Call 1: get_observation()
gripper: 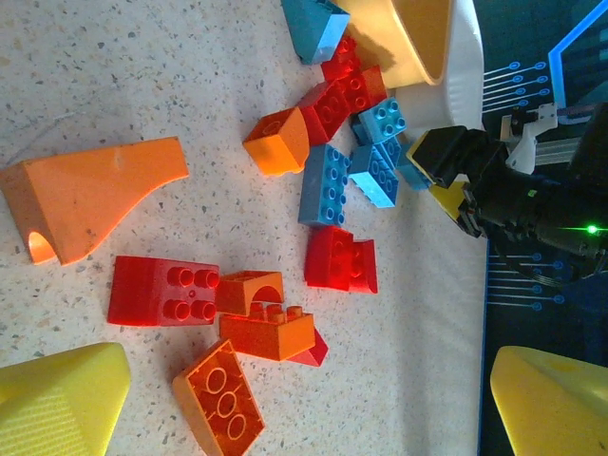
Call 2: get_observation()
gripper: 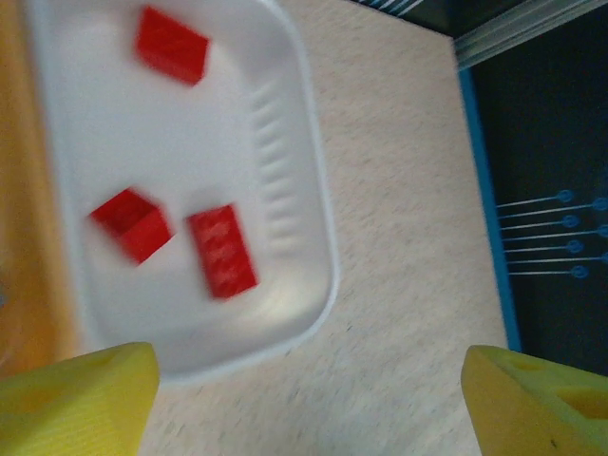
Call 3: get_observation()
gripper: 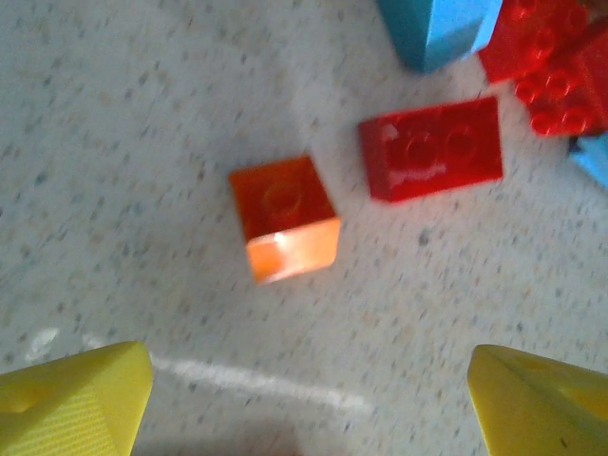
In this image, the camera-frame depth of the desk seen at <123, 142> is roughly 5.2 inches.
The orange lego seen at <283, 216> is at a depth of 4.8 inches.
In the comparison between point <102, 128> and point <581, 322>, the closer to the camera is point <102, 128>.
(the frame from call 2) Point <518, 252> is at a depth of 23.0 inches.
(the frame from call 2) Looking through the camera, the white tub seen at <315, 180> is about 10.5 inches away.
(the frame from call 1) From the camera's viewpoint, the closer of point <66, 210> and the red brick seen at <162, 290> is point <66, 210>.
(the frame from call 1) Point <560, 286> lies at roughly 30.0 inches from the camera.
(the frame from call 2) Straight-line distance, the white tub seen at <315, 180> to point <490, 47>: 18.1 inches.
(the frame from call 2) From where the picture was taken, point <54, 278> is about 6.2 inches away.
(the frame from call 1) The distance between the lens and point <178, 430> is 7.8 inches.
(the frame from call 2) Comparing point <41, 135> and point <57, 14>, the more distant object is point <57, 14>.
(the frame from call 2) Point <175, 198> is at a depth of 10.2 inches.
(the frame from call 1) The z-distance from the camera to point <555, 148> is 33.4 inches.
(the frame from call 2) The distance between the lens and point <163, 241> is 9.5 inches.
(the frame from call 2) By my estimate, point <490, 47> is 21.7 inches from the camera.
